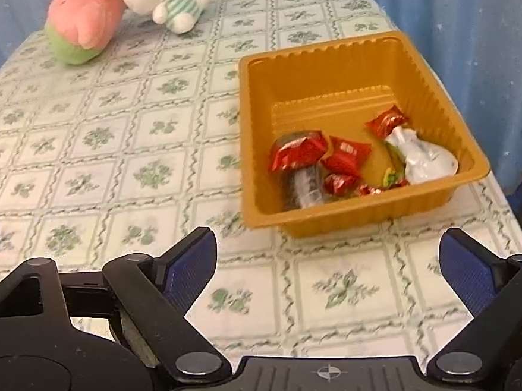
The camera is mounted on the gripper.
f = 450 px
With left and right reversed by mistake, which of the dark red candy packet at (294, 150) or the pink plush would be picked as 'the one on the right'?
The pink plush.
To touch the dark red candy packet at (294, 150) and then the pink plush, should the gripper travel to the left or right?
Left.
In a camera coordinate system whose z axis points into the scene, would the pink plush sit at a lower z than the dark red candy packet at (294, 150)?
No.
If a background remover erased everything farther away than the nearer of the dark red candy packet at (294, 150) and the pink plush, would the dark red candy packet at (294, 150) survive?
Yes.
